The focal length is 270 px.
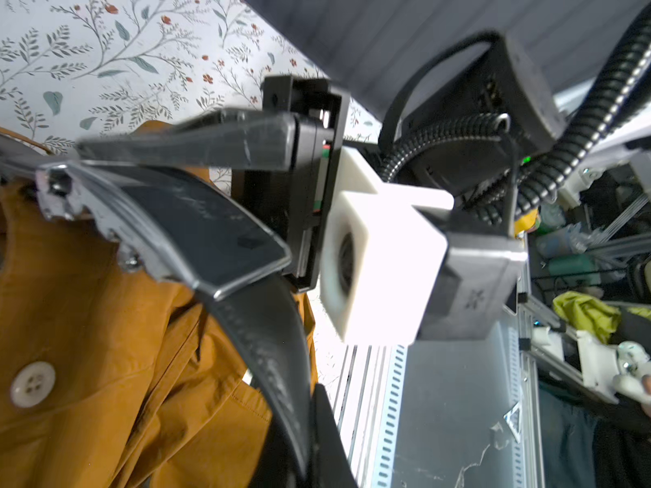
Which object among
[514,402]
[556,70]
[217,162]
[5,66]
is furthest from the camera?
[514,402]

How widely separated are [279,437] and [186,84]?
0.491 metres

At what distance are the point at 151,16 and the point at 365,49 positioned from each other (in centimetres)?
41.6

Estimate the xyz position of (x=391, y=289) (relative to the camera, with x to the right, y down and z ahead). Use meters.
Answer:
(0.017, 0.011, 0.072)

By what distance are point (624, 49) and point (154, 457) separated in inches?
15.53

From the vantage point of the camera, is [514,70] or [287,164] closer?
[287,164]

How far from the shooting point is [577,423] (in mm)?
759

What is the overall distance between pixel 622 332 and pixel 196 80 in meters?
1.359

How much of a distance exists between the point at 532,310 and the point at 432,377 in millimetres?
461

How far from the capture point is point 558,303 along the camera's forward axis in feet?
3.659

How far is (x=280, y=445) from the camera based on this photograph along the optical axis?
0.217 ft

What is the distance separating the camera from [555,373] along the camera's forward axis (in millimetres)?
763

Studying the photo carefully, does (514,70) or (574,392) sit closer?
(514,70)

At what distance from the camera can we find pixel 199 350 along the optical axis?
29.2 cm

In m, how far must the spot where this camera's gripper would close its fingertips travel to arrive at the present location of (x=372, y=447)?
0.414

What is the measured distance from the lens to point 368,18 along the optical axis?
1.846ft

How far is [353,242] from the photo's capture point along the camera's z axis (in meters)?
0.074

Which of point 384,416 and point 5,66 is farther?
point 384,416

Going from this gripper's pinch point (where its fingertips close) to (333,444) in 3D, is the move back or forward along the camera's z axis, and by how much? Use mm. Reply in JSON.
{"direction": "back", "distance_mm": 27}

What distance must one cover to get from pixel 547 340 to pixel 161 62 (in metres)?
1.064

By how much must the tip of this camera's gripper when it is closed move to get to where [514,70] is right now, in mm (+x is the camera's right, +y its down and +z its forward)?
(87, -119, 27)

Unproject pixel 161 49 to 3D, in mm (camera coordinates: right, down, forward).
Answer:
(-256, -283, 404)

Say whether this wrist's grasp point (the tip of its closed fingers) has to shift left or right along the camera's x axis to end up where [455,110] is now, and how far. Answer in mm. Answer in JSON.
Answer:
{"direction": "right", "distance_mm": 72}

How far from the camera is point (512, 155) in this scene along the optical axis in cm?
11.8

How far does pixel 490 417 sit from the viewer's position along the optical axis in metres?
0.592

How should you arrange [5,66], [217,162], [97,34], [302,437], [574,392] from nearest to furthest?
[302,437], [217,162], [5,66], [97,34], [574,392]

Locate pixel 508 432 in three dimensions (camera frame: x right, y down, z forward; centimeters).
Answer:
(38.2, 37.3, 61.3)
